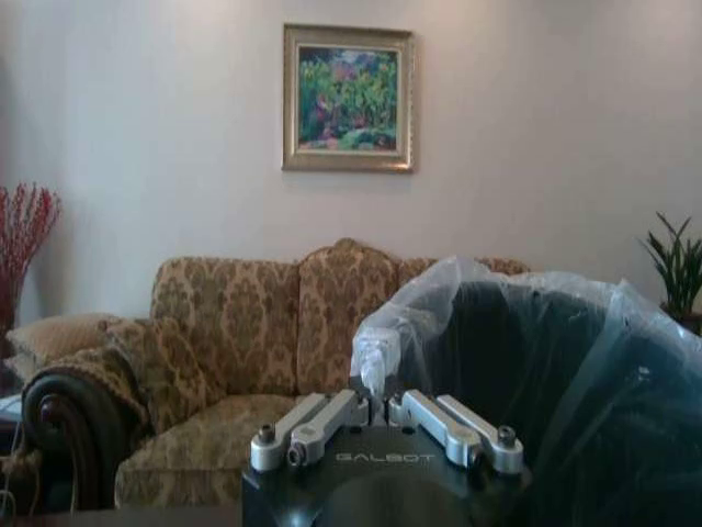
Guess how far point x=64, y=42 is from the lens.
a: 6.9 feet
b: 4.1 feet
a
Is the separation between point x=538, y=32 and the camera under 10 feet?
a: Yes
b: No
a
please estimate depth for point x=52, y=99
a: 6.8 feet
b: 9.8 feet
a
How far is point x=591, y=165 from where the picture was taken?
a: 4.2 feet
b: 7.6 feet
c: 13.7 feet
b
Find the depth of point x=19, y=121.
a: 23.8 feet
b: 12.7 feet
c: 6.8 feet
c
